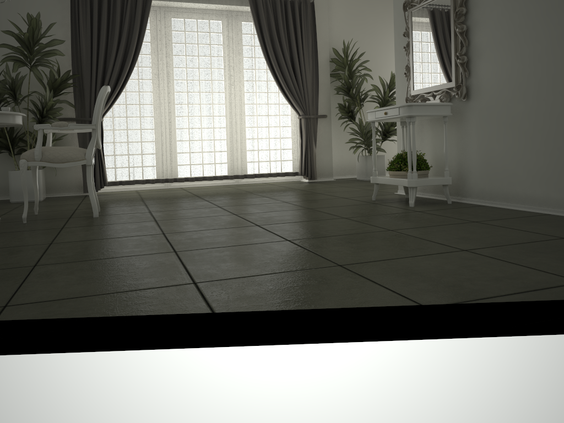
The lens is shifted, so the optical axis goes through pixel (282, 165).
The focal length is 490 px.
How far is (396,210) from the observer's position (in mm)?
3585

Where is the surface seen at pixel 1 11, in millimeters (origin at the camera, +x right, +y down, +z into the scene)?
(-3359, -1846, 5820)

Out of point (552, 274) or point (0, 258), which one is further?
point (0, 258)

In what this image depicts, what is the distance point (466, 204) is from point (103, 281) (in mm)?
2880

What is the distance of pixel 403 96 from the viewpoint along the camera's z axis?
4.71 meters

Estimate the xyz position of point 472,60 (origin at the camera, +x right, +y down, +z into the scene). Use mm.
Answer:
(1490, -821, 3796)

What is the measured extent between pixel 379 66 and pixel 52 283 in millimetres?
6780

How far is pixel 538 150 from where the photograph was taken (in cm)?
324

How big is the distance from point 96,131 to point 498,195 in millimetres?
3105

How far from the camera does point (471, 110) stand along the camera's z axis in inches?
151

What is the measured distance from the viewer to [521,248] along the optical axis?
7.13ft

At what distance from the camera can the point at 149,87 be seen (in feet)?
20.7

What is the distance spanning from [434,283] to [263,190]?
4.28 m

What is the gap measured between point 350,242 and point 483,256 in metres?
0.65

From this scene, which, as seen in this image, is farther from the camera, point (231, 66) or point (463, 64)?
point (231, 66)

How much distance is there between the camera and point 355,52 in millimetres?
7133

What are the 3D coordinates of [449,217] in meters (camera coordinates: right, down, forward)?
(1.09, 0.34, 3.17)

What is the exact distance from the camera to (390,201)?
4.17 metres

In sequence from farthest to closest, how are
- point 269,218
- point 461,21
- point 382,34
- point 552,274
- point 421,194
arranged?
point 382,34
point 421,194
point 461,21
point 269,218
point 552,274

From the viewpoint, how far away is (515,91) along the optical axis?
341 cm

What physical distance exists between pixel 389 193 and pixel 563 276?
10.5 ft

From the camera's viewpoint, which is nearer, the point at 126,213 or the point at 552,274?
the point at 552,274

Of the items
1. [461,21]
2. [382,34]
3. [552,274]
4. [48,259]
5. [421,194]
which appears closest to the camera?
[552,274]
